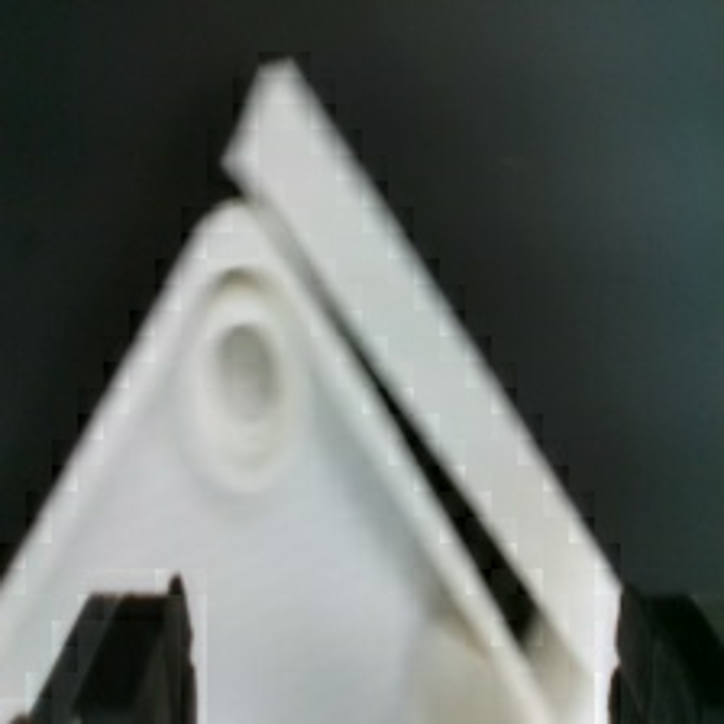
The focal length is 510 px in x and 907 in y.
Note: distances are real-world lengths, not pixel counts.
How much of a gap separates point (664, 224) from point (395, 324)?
0.402 feet

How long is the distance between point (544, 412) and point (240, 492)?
12.0 centimetres

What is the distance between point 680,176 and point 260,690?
0.658ft

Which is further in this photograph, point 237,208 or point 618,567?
point 618,567

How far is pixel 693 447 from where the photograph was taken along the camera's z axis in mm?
223

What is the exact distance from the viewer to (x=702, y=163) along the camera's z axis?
8.19 inches

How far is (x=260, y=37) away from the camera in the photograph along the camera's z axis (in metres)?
0.167

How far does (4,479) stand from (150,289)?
5.8 centimetres

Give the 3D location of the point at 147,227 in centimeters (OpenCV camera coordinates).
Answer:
(-7.1, -2.3, 16.6)

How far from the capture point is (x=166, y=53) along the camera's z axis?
16.2cm

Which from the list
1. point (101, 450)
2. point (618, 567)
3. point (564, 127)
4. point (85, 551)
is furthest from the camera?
point (618, 567)

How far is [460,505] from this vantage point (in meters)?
0.184

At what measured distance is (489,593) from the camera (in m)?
0.191

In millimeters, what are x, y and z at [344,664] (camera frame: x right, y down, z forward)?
(-9, 67, 198)

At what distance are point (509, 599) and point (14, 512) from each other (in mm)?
172

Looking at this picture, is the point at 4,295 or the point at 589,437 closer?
the point at 4,295

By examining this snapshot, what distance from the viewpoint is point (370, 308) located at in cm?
15.9

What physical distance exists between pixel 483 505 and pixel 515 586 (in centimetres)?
2.9

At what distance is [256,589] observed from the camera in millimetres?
187

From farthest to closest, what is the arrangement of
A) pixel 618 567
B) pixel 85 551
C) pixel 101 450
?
pixel 618 567 → pixel 85 551 → pixel 101 450

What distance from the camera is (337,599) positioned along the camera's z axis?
194 mm

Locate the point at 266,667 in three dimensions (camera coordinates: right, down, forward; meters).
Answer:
(-0.038, 0.065, 0.191)

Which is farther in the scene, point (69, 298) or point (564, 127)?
point (564, 127)
